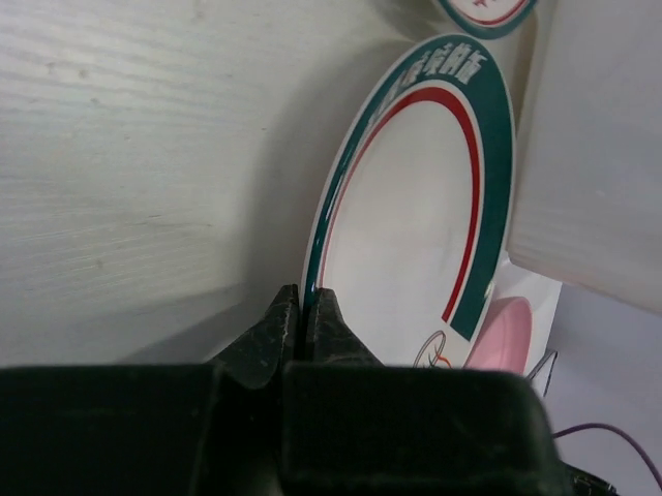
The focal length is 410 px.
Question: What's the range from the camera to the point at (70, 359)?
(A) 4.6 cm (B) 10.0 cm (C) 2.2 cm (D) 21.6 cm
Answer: B

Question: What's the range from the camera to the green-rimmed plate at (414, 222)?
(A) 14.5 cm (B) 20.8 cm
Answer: B

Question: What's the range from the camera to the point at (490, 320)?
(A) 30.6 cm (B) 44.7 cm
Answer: A

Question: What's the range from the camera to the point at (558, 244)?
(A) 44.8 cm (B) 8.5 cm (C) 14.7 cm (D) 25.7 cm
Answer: D

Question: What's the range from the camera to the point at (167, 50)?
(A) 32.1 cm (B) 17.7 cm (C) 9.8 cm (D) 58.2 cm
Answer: C

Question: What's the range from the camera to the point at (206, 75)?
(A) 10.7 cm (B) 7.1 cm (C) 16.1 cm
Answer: A

